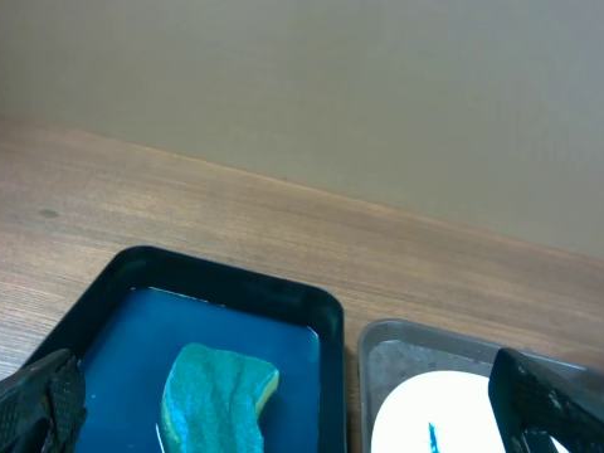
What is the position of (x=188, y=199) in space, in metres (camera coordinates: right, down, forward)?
(-0.143, -0.034, 0.506)

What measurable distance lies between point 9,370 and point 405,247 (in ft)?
1.418

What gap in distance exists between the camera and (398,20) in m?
0.505

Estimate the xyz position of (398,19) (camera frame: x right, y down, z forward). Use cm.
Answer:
(11.8, -25.5, 50.4)

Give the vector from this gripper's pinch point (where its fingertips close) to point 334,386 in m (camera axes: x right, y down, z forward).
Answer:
(0.026, 0.078, 0.189)

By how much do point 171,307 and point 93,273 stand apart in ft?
0.267

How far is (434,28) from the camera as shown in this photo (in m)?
0.507

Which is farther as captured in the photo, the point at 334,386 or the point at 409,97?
the point at 409,97

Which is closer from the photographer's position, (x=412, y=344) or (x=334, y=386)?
(x=334, y=386)

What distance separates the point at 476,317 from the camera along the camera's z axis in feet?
1.440

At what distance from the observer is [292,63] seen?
0.538 m

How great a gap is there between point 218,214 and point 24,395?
425mm

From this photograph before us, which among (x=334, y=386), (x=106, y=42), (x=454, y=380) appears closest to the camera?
(x=334, y=386)

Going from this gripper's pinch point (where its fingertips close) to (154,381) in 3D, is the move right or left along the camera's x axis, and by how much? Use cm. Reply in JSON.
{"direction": "left", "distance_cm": 9.7}

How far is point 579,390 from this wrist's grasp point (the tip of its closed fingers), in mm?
58

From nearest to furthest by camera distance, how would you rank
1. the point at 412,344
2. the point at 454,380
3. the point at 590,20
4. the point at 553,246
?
the point at 454,380
the point at 412,344
the point at 590,20
the point at 553,246

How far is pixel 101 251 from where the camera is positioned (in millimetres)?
383

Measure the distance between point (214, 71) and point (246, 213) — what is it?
0.204m

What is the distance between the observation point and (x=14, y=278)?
0.324 metres

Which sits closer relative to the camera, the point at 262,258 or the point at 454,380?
the point at 454,380

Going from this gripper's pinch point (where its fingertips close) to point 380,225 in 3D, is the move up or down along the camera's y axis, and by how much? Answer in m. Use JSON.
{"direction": "up", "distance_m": 0.035}

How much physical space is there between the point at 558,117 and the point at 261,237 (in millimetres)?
424

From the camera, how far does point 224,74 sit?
0.550 metres

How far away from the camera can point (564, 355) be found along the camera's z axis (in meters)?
0.419

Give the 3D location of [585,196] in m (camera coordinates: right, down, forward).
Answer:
(0.410, -0.043, 0.600)

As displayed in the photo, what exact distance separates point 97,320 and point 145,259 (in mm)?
62

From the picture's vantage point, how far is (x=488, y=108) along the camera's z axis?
54.9 cm
